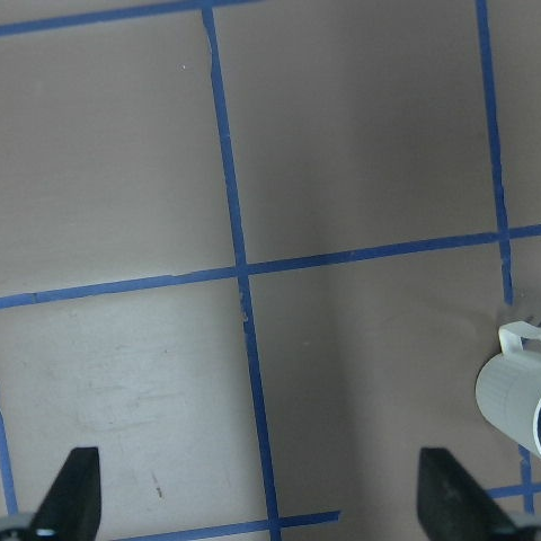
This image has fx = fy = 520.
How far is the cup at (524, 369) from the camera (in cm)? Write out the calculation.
Actual size ≈ 10.3 cm
Edge pixels: (524, 321), (524, 445)
Size in pixels = 445 − 321 = 124 px
Distance from the camera = focal length × actual size ÷ size in pixels = 520 × 10.3 ÷ 124 = 43.2 cm
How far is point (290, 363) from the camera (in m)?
0.480
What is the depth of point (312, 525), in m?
0.489
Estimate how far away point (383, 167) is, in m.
0.472
